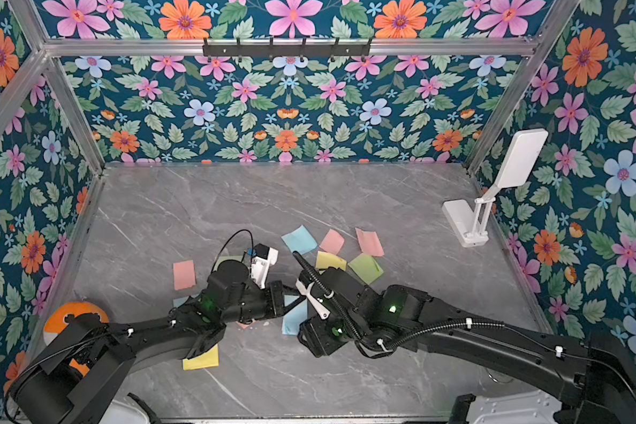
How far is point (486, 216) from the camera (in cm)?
99.5
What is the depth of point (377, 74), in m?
1.03
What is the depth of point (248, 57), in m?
0.99
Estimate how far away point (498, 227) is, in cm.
113.8
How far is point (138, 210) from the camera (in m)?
1.13
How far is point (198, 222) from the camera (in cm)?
109.6
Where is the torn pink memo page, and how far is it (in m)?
(332, 242), 1.048 m
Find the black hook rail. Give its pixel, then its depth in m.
(239, 51), 0.935 m
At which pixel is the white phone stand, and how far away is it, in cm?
(468, 222), 102.0 cm
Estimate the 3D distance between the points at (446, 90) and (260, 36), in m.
0.53
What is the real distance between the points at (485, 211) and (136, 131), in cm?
98.6
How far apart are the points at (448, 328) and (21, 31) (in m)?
1.04
